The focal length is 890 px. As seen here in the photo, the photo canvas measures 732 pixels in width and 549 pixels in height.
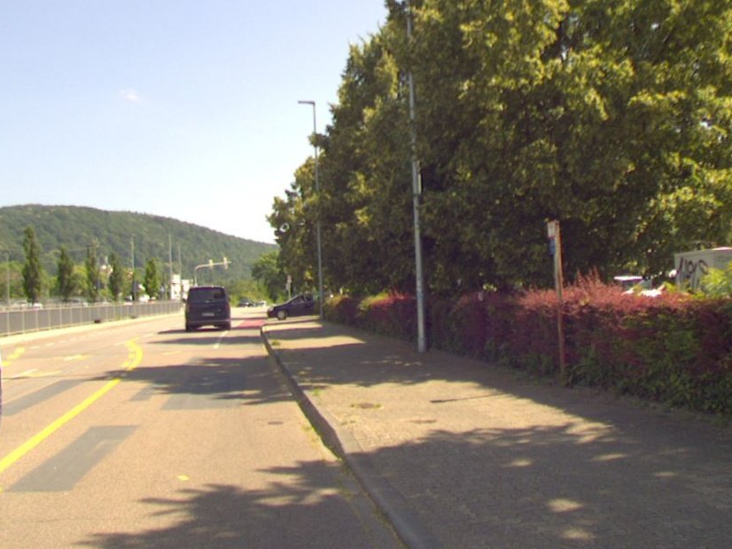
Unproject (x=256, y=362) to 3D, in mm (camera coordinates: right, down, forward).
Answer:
(-2451, 1909, 19960)

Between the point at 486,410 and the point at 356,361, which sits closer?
the point at 486,410

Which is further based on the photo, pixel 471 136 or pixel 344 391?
pixel 471 136

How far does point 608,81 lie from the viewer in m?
13.9

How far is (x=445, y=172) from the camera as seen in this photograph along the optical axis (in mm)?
18170

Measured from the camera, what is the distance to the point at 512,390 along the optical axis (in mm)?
10966

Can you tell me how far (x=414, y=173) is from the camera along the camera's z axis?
1854cm

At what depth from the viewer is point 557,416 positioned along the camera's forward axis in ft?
28.9

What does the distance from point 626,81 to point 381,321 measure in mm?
12103

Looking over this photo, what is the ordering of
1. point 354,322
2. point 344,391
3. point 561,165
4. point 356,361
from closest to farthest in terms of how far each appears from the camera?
point 344,391 → point 561,165 → point 356,361 → point 354,322

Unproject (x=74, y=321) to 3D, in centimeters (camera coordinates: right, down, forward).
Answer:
(-1766, 277, 5372)

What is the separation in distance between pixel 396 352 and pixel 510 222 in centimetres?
410

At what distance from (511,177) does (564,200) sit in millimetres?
1594

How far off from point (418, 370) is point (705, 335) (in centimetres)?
675

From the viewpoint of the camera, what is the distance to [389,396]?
11438 millimetres

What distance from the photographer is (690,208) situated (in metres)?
13.9

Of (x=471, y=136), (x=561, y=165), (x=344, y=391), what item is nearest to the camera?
(x=344, y=391)

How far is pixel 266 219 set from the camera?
6023cm

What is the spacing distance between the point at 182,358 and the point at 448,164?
332 inches

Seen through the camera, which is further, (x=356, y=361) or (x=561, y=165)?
(x=356, y=361)

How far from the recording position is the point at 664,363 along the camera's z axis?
9.02m

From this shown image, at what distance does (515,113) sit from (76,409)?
28.0 feet

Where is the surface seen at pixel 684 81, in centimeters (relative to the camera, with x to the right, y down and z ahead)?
(516, -304, 1462)
